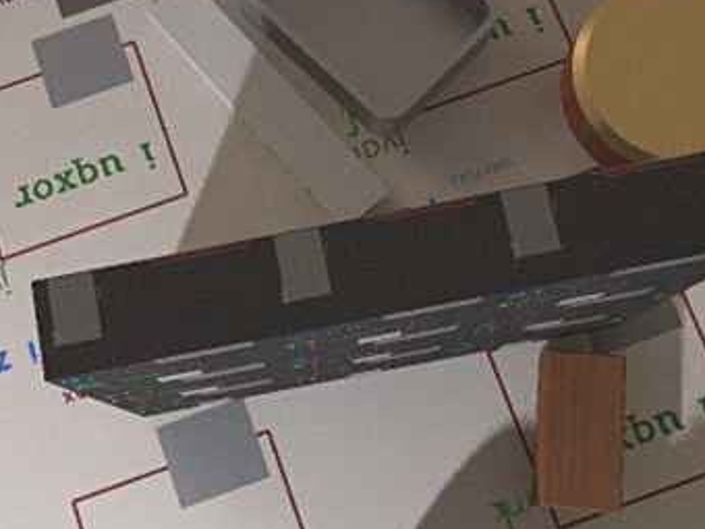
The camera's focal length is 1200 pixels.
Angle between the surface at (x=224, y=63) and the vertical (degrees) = 90
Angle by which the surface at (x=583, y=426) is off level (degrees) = 0
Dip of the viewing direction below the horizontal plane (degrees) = 80
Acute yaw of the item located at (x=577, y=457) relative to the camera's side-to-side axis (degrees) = 85
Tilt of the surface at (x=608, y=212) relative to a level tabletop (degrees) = 0
